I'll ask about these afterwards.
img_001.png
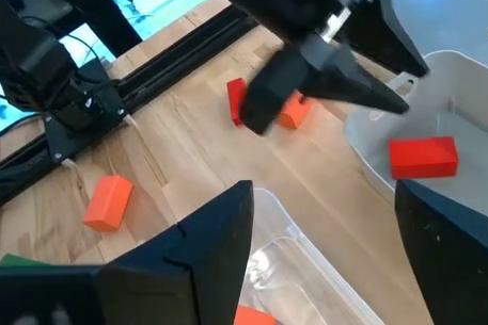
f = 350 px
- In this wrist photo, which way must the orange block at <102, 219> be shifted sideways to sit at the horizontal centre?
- Right.
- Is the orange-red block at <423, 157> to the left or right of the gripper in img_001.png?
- Right.
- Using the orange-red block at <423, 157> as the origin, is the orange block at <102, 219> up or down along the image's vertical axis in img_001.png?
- Down.
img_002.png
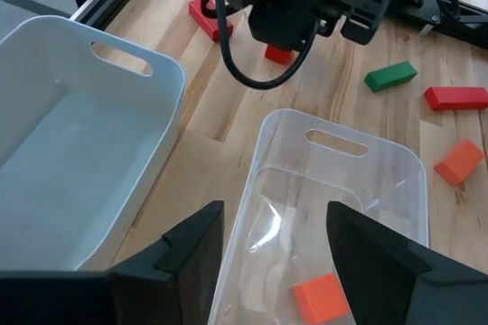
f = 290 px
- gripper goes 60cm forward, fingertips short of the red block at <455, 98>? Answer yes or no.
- No.
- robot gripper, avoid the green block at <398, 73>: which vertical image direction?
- Down.
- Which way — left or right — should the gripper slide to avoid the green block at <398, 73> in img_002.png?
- Left.
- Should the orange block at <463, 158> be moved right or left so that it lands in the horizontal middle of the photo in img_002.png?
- Left.
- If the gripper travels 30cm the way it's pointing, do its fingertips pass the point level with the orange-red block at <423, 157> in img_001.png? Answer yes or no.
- Yes.
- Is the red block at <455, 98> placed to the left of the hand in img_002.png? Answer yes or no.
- No.
